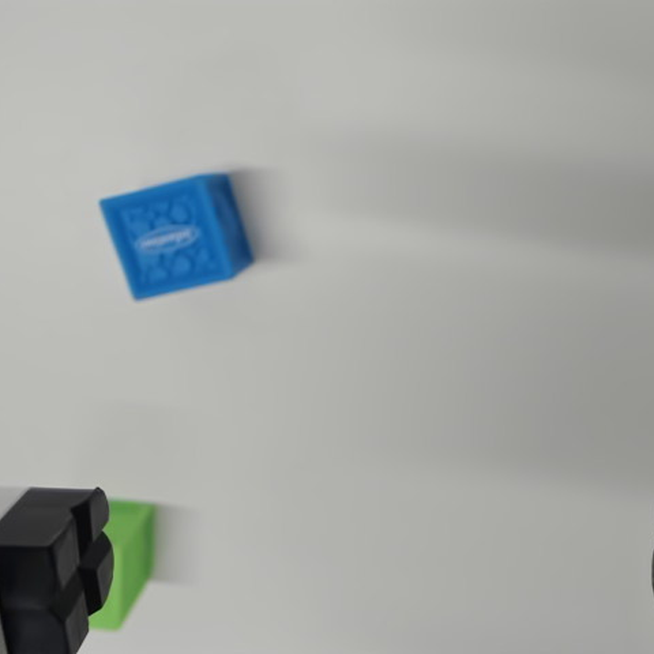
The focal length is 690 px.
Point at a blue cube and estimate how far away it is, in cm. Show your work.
Position in the image: (176, 235)
Edges: (117, 252), (242, 219)
Size in the image = sqrt((242 - 117)^2 + (252 - 219)^2) = 129 px
Real size: about 7.0 cm
Distance from the camera = focal length * real size / size in the image = 690 * 7.0 / 129 = 37.4 cm
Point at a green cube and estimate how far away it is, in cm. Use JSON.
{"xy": [131, 566], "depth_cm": 41.3}
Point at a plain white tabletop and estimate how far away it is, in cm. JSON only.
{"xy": [496, 354], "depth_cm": 41.5}
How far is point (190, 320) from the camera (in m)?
0.41
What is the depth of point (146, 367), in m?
0.42
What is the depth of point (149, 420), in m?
0.43
